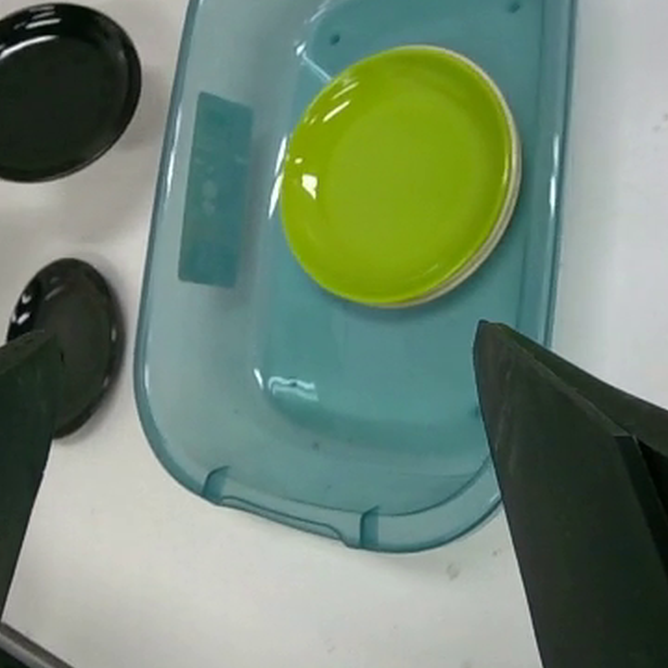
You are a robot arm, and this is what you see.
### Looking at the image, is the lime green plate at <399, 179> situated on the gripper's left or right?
Right

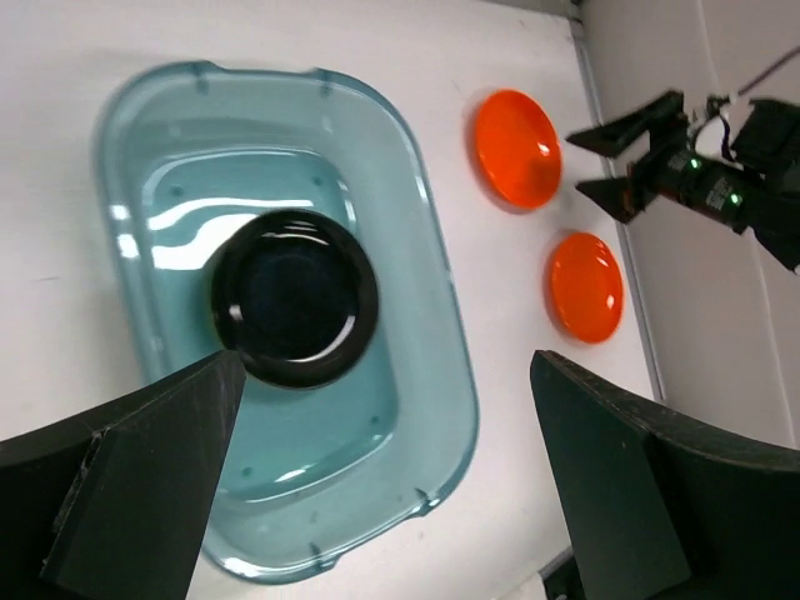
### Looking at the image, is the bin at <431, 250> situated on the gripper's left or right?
Right

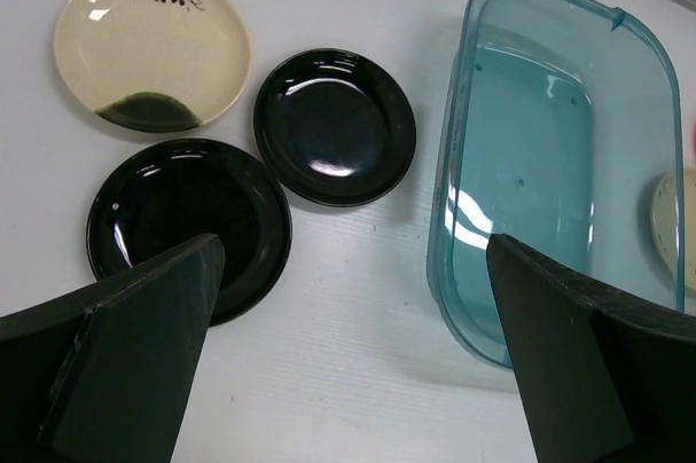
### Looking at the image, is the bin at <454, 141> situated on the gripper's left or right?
Right

